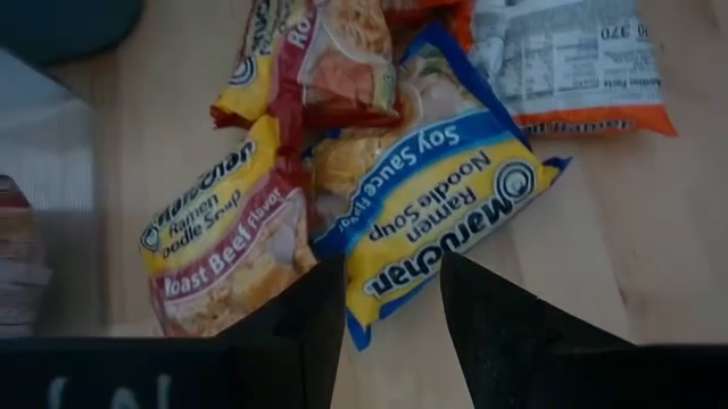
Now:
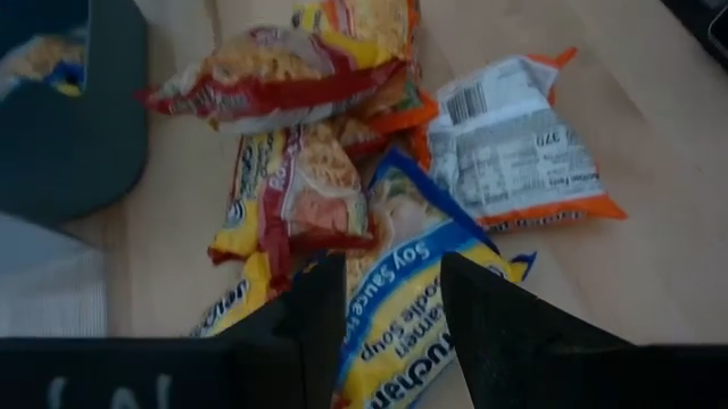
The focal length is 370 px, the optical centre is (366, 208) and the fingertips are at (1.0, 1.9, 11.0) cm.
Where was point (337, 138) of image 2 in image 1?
out of view
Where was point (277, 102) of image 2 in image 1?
out of view
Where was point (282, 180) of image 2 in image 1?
[304, 35]
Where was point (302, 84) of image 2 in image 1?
out of view
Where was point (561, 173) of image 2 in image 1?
[620, 74]
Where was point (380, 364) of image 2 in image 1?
[388, 245]
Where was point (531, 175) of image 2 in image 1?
[586, 73]
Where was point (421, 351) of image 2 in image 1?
[434, 238]
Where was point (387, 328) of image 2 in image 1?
[400, 212]
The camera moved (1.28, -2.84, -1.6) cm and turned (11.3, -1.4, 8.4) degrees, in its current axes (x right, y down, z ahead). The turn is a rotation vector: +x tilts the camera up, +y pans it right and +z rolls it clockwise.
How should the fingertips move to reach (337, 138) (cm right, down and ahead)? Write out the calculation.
Match in image 1: out of view, so can't triangulate
Estimated depth ~ 21.9 cm
Right of the camera = (x - centre x) * depth / focal length = (337 - 366) * 21.9 / 370 = -1.7 cm
Down from the camera = (y - centre y) * depth / focal length = (138 - 208) * 21.9 / 370 = -4.1 cm
From the fingertips = (right, down, depth) - fingertips = (-1.7, -4.1, 21.9) - (1.0, 1.9, 11.0) = (-2.7, -6.0, 10.9) cm
Would the fingertips close on that exact spot? no
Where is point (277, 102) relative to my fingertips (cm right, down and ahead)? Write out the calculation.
Match in image 1: out of view, so can't triangulate
Estimated depth ~ 17.9 cm
Right of the camera = (x - centre x) * depth / focal length = (277 - 366) * 17.9 / 370 = -4.3 cm
Down from the camera = (y - centre y) * depth / focal length = (102 - 208) * 17.9 / 370 = -5.1 cm
From the fingertips = (right, down, depth) - fingertips = (-4.3, -5.1, 17.9) - (1.0, 1.9, 11.0) = (-5.3, -7.0, 6.9) cm
Would the fingertips close on that exact spot? no
